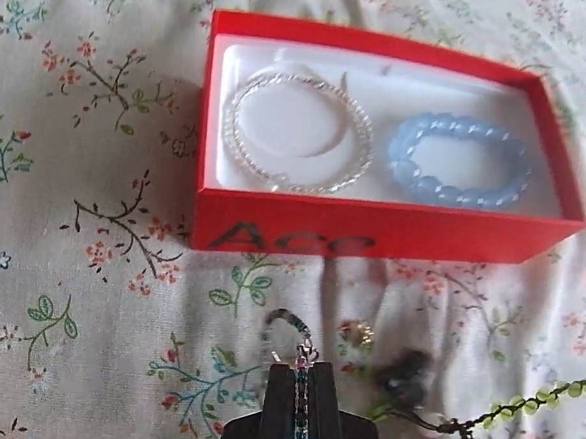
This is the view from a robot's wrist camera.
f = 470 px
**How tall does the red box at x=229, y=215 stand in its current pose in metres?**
0.050 m.

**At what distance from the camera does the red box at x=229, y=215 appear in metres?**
0.175 m.

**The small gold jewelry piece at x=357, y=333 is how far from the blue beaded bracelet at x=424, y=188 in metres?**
0.072 m.

